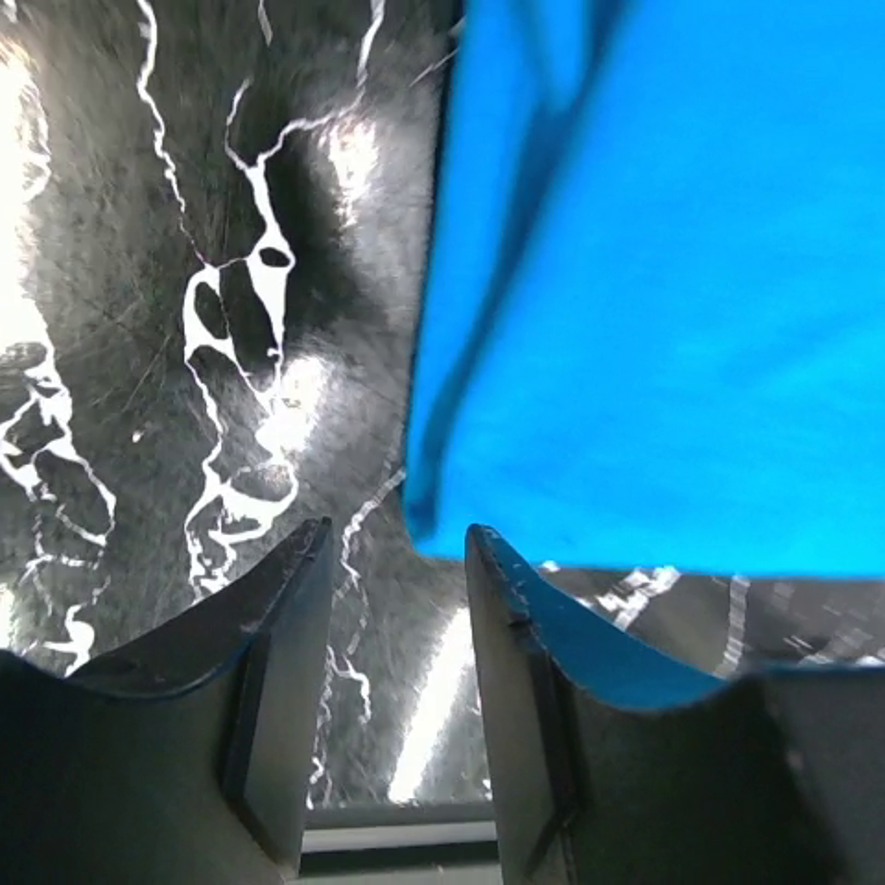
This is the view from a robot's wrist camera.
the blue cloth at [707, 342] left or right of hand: right
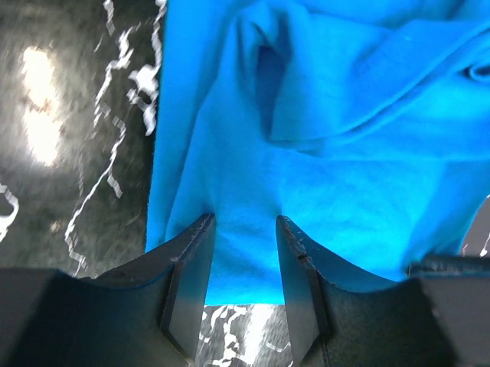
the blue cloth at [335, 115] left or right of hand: right
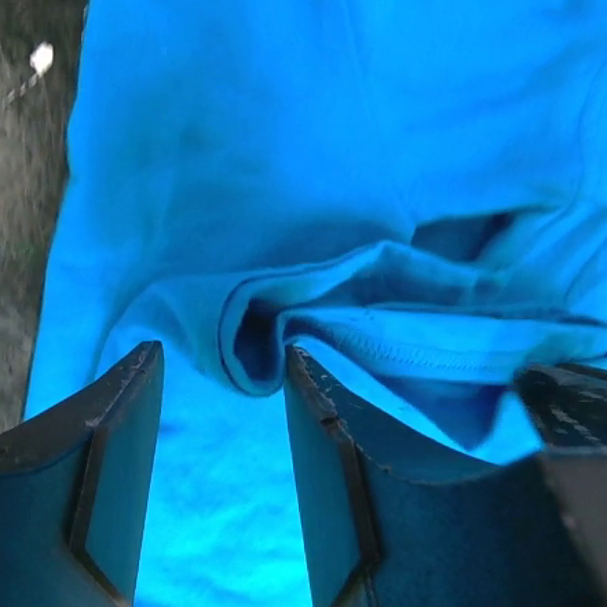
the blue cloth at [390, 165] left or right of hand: right
